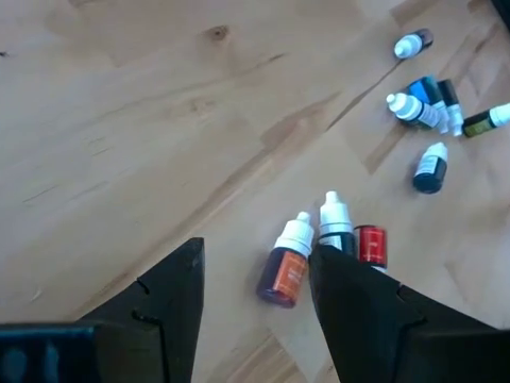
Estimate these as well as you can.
1. from the fingertips, is the dark bottle located at (430, 173) under 10 cm away
Reply YES or NO.
NO
2. Tell me whether the white cap located at (295, 239) sits left of the fingers. Reply YES or NO.
NO
3. What is the depth gap between the gripper fingertips and the white cap located at (295, 239), along the approach direction only? (in cm)
6.3
